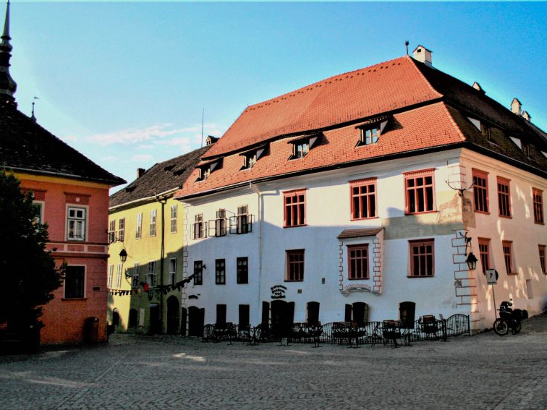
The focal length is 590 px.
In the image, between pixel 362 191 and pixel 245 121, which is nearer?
pixel 362 191

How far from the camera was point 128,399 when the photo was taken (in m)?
12.0

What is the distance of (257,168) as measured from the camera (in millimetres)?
33180

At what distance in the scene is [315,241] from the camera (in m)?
29.3

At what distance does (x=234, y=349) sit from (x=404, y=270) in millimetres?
8071

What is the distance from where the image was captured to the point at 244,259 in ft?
108

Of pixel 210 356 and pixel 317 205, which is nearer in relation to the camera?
pixel 210 356

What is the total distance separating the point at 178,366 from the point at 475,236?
14023 mm

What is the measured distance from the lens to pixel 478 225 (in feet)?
84.0

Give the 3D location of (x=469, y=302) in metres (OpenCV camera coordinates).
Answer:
(7.84, 3.91, 23.80)

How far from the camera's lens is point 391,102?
28870mm

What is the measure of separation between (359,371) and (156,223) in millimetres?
27424

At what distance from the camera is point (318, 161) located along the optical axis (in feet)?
97.0

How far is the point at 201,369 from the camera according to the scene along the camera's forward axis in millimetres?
16825

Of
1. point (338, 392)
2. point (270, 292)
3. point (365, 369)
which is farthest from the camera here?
point (270, 292)

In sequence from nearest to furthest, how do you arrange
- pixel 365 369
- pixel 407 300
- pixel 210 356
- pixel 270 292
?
pixel 365 369
pixel 210 356
pixel 407 300
pixel 270 292

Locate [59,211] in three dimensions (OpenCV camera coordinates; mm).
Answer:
(-10383, 316, 28650)

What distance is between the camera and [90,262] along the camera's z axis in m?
29.3

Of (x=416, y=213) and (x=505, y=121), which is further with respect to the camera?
(x=505, y=121)

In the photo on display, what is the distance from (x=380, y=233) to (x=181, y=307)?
15652 millimetres

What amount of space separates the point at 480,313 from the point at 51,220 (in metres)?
19.9

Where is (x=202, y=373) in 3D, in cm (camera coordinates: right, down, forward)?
(-190, 455, 1597)

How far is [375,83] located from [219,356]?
17808mm
